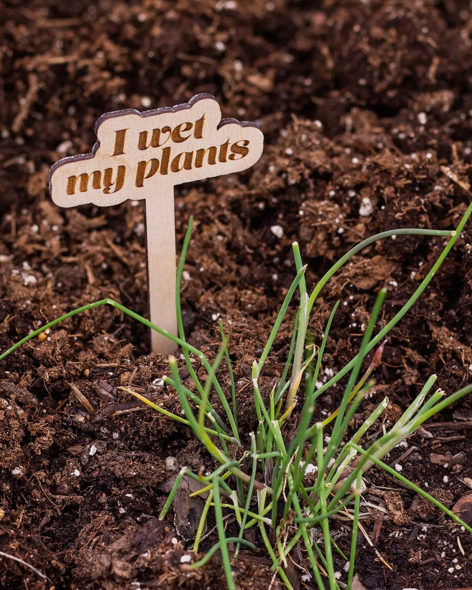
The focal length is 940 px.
1. What's the straight distance from the wooden plant marker at (155, 179) over to the green grass blade at (249, 491)?
(a) 5.7 cm
(b) 11.5 cm
(c) 1.4 cm
(d) 2.8 cm
b
2. What's the straight distance from point (43, 404) over to point (203, 307)?
(a) 33.0 cm
(b) 16.2 cm
(c) 8.0 cm
c
3. What's the straight distance from point (84, 458) over to point (307, 188)?
(a) 11.3 cm
(b) 16.5 cm
b
4. the camera and the wooden plant marker less than 10 cm apart?
(a) Yes
(b) No
b
5. If you measured from the camera, would point (307, 188) or point (84, 458) be closer?
(a) point (84, 458)
(b) point (307, 188)
a
6. How do point (203, 307) and the green grass blade at (249, 491) compare, which is closer to the camera?
(a) the green grass blade at (249, 491)
(b) point (203, 307)
a
7. Would you say point (43, 404) sits under 20 cm away from the camera?
(a) No
(b) Yes
a
